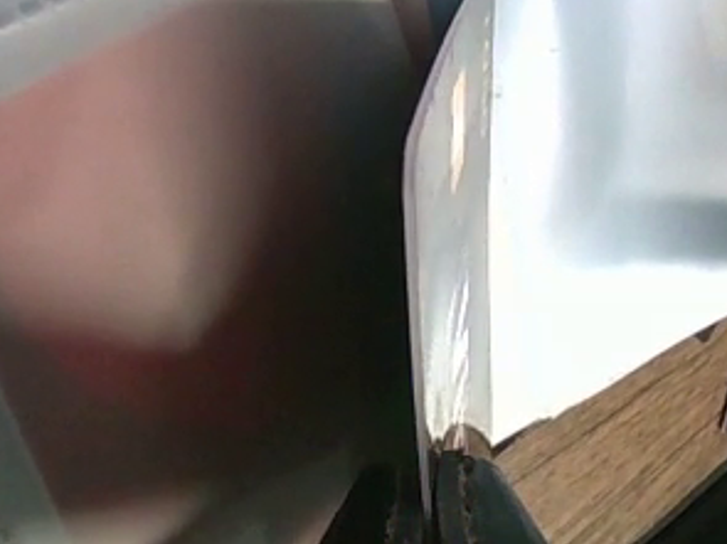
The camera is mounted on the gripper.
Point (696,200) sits 5.6 in from the camera.
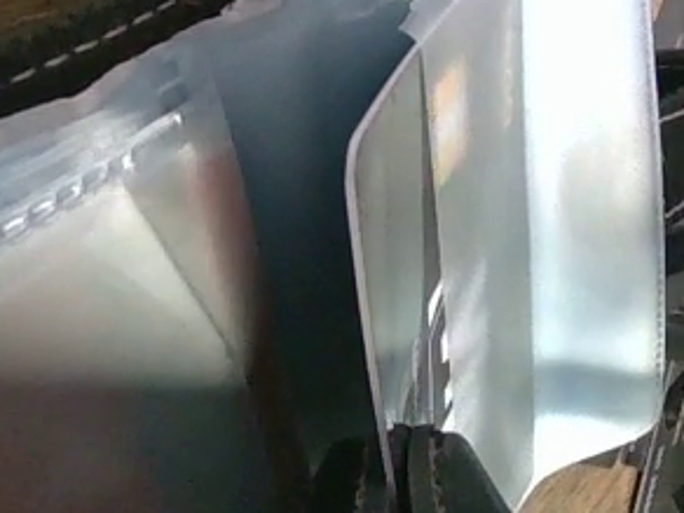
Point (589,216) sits 5.0 in from the camera.
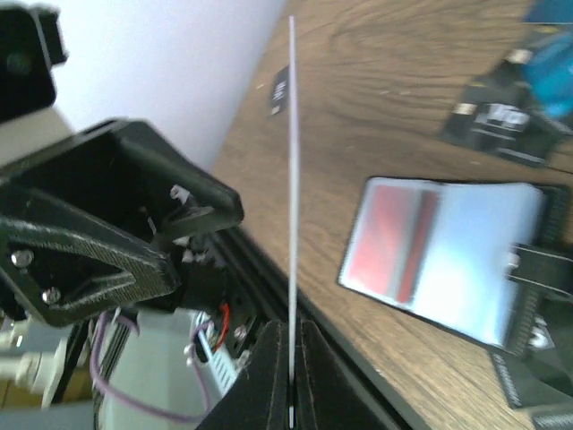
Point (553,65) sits 8.8 in from the camera.
